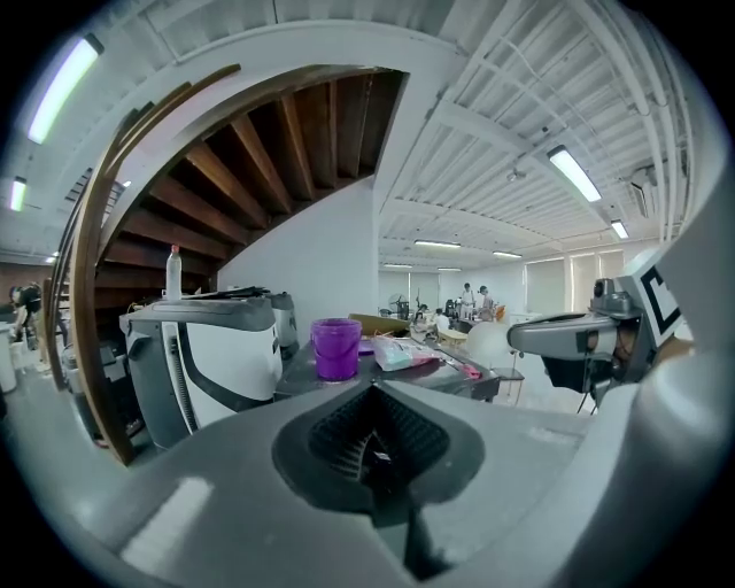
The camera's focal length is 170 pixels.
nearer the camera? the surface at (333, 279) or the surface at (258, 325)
the surface at (258, 325)

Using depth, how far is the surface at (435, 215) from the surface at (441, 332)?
2.63 metres

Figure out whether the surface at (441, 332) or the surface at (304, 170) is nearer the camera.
the surface at (304, 170)

